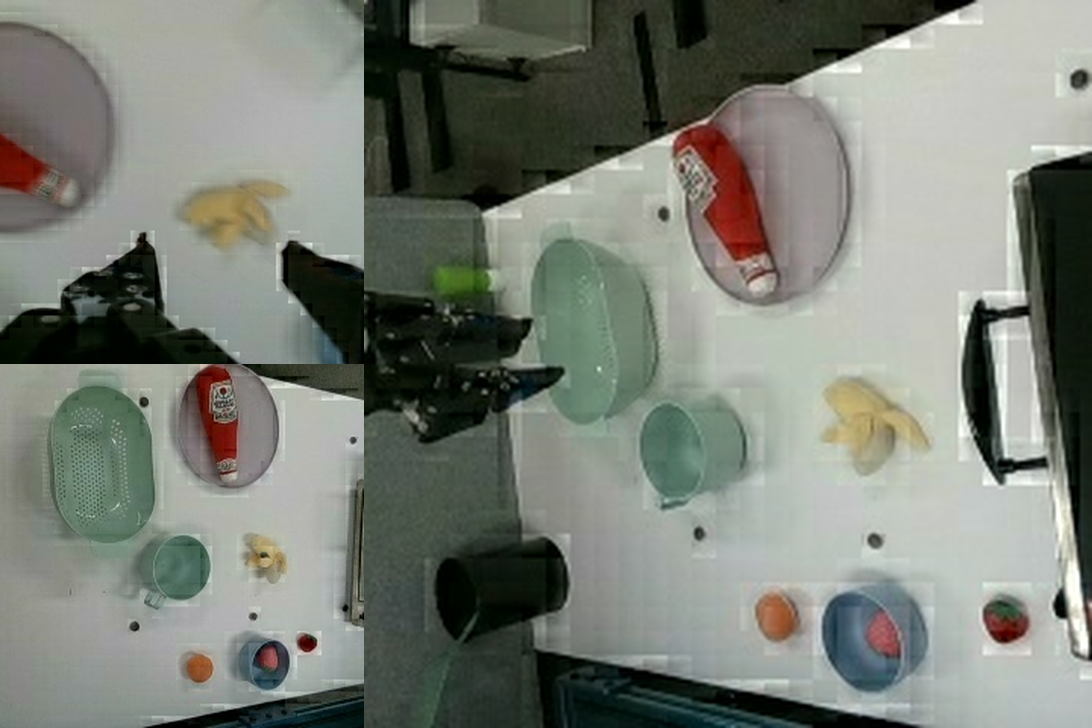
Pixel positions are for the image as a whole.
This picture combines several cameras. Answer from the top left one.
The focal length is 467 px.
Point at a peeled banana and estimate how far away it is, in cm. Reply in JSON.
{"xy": [230, 211], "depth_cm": 56.9}
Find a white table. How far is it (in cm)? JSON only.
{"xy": [273, 91], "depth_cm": 57.6}
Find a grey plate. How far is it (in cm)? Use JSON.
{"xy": [23, 74], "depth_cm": 55.5}
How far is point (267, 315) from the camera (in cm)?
57.6
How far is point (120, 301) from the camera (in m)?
0.114
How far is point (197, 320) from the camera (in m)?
0.574
